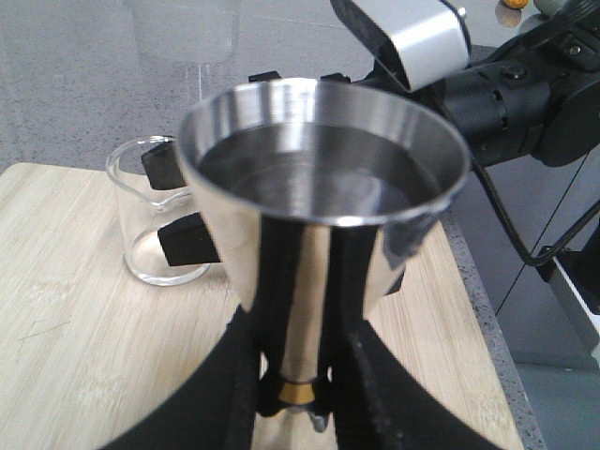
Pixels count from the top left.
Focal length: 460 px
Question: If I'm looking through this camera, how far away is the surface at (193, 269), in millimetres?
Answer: 240 mm.

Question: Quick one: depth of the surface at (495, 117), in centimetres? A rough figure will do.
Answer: 24 cm.

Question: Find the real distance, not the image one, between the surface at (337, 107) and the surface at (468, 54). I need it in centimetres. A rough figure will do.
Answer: 11 cm.

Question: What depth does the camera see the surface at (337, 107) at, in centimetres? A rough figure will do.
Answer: 11 cm.

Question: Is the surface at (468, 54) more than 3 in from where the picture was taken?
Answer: Yes.

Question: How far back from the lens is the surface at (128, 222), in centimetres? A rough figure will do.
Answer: 26 cm.

